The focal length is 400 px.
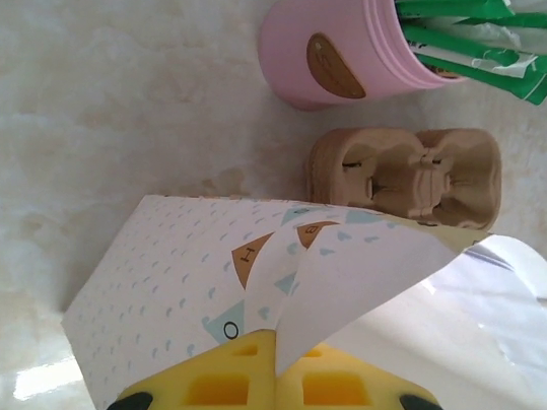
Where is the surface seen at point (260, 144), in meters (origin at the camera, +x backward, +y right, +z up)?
(-0.358, -0.012, 0.054)

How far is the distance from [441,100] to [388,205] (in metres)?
0.185

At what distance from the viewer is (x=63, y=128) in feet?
0.920

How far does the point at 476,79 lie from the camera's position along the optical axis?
0.671 feet

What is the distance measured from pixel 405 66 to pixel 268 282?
18.4 cm

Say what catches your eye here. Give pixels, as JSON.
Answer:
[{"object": "patterned bag", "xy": [173, 267]}]

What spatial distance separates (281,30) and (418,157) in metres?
0.162

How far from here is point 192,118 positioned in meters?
0.326

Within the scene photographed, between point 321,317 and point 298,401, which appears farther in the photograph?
point 321,317

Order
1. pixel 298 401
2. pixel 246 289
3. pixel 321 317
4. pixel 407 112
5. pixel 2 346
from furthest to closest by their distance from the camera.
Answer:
pixel 407 112 > pixel 2 346 > pixel 246 289 > pixel 321 317 > pixel 298 401

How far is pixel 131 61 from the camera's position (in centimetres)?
29.9

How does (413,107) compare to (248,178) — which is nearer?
(248,178)

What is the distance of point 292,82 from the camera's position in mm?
328

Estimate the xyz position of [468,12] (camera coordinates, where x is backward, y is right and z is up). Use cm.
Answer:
(-17.4, 8.6, 8.5)

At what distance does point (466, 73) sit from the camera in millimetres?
208

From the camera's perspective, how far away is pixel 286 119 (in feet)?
1.213

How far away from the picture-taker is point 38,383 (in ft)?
0.927

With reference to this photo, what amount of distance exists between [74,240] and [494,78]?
11.22 inches
